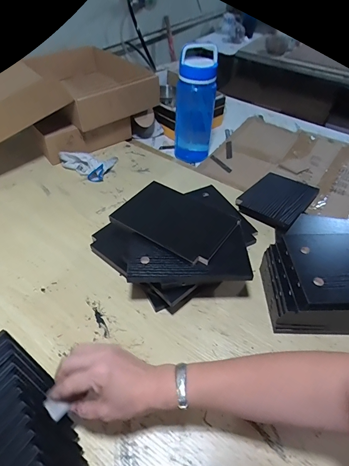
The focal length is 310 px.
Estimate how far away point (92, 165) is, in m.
0.763
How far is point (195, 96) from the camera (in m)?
0.768
